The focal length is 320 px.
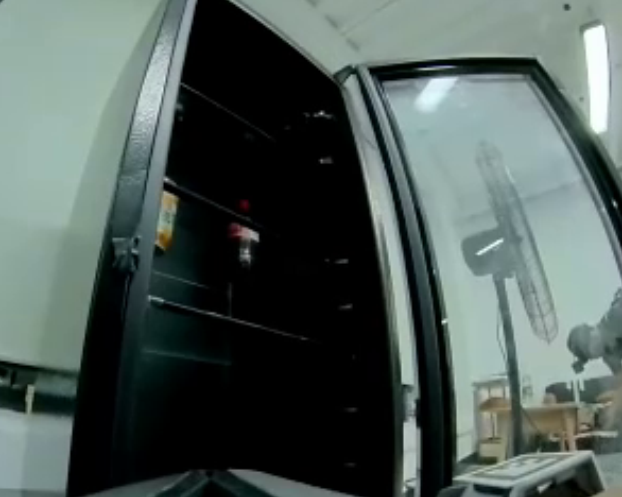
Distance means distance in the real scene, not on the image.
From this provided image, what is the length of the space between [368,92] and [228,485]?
64.8cm

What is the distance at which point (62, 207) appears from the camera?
658mm

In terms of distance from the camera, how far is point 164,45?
0.294 meters

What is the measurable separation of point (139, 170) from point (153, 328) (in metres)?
0.319

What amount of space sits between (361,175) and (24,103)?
2.988 feet

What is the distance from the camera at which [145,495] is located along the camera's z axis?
67 mm

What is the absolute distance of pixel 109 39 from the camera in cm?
100.9

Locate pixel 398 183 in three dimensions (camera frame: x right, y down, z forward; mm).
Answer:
(129, -96, 499)

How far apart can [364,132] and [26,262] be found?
758mm

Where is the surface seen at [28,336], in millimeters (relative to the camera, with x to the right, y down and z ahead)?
(-589, 168, 486)

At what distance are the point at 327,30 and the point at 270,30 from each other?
2201mm

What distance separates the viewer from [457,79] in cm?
62.7

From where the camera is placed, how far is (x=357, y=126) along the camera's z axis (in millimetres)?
613

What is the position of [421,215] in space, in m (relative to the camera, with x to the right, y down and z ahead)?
(0.161, -0.050, 0.492)

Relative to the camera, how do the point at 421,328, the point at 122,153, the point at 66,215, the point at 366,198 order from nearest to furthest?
1. the point at 122,153
2. the point at 421,328
3. the point at 366,198
4. the point at 66,215

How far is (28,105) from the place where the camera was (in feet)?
2.187

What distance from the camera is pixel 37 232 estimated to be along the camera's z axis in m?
0.583

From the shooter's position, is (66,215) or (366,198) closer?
(366,198)

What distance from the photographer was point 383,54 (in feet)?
8.658

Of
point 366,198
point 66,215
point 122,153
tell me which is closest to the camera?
point 122,153

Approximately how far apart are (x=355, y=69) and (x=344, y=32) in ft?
7.368
